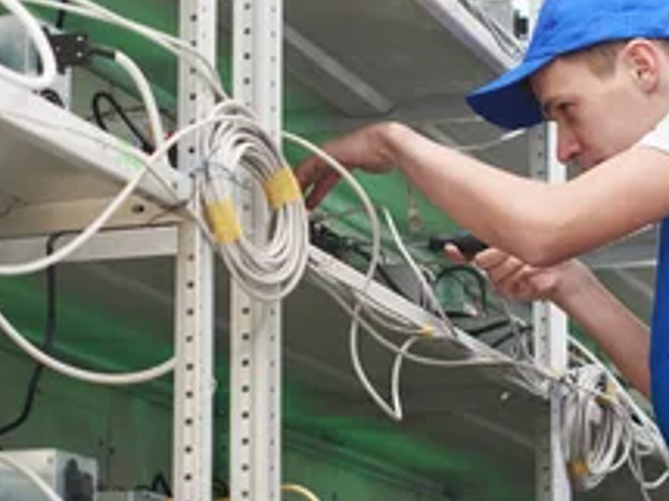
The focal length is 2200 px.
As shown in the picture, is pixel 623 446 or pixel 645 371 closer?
pixel 645 371

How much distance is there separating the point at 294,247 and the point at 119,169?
314mm

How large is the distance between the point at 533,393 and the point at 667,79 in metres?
0.88

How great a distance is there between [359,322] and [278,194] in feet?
1.42

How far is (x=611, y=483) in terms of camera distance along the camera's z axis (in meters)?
4.11

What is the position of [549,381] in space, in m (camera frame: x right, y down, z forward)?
(0.32, 0.20, 3.30)

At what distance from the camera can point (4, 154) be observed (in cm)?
203

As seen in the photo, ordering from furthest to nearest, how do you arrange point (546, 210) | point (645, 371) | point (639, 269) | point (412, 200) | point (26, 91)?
point (639, 269)
point (412, 200)
point (645, 371)
point (546, 210)
point (26, 91)

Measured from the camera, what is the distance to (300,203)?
2280 millimetres

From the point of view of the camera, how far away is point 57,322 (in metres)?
2.81

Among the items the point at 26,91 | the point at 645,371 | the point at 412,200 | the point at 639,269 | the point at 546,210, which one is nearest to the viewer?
the point at 26,91

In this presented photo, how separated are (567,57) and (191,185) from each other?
56 cm

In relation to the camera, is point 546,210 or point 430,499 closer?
point 546,210

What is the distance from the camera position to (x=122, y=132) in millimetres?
2958

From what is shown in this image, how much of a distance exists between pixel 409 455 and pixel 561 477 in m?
0.91

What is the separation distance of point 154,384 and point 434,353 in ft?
1.55

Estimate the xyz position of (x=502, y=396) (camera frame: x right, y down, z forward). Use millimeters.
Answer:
(254, 221, 3321)

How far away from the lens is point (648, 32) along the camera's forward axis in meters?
2.46

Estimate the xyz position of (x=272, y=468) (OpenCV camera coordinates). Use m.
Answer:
(-0.06, 0.22, 2.27)

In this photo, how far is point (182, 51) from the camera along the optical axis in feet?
7.01

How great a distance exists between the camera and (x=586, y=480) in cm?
343

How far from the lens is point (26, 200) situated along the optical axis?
223 centimetres

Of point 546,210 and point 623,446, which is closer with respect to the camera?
point 546,210
